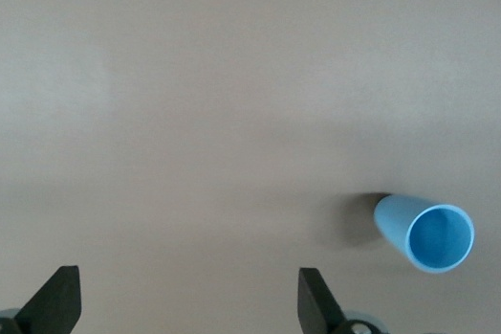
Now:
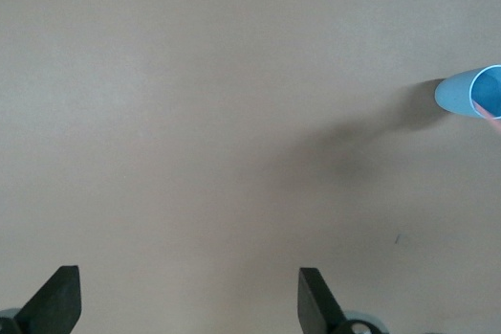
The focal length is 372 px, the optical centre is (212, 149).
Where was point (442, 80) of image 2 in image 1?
[385, 196]
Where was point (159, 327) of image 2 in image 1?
out of view
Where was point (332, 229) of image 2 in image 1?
out of view
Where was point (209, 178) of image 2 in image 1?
[79, 261]
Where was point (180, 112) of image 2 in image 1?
[55, 174]
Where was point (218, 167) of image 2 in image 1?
[92, 251]
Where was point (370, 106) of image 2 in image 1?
[294, 211]
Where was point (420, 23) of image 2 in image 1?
[371, 122]
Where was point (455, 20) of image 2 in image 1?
[413, 127]
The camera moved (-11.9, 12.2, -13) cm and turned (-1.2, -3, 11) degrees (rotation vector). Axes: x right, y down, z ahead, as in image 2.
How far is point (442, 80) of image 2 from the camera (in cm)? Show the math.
In image 1: (385, 196)
Lens distortion: small
Without the rotation = (385, 196) rotated by (1.2, 3, -11) degrees = (414, 153)
Disparity in y = 153 - 80 = 73 px
Pixels from centre = 153 - 149 = 4 px
Depth = (focal length × move down - pixels from centre × move ahead) / disparity = (372 × 12.2 - 4 × (-13)) / 73 = (4538.4 - (-52)) / 73 = 4590.4 / 73 = 62.9 cm
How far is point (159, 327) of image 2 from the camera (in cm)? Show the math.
In image 1: out of view, so can't triangulate
Depth by eye ≈ 68.0 cm
